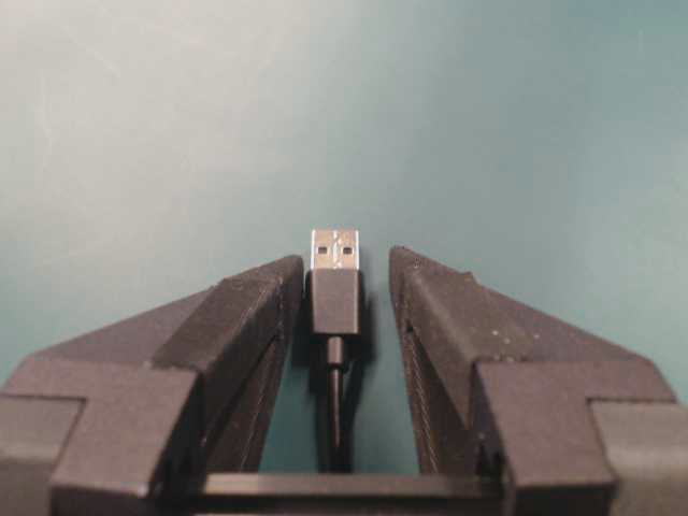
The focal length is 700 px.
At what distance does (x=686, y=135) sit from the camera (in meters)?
0.17

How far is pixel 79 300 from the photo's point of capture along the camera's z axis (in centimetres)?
14.8

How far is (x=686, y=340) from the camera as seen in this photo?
0.15 m

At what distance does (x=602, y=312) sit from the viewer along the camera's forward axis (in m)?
0.15

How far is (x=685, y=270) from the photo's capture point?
0.512 feet

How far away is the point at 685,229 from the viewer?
0.16 m

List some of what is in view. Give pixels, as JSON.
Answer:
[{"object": "USB cable", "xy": [335, 284]}]
